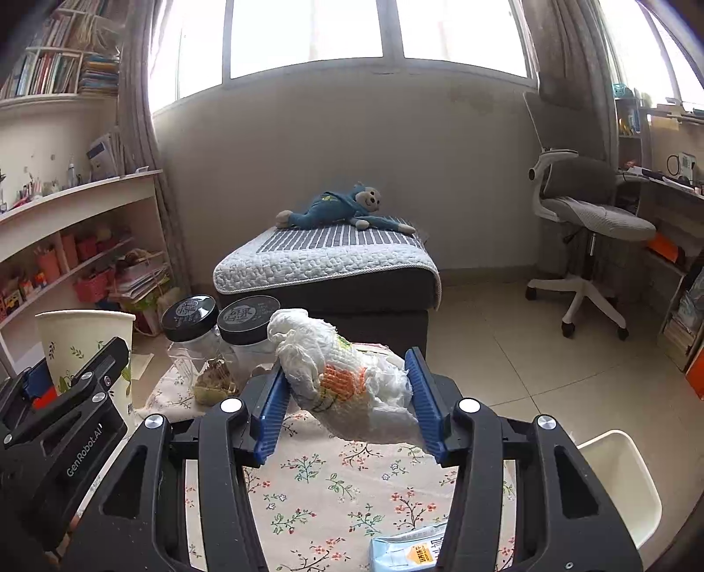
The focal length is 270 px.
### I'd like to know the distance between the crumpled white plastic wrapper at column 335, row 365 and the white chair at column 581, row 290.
1278 millimetres

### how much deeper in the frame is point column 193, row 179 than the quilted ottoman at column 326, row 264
468 millimetres

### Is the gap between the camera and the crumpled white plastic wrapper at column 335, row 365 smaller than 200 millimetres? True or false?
true

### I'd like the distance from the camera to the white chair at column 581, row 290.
879 millimetres

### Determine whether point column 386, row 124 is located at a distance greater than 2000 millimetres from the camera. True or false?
false

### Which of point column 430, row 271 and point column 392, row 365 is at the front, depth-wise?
point column 392, row 365

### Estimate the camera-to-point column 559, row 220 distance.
806 millimetres

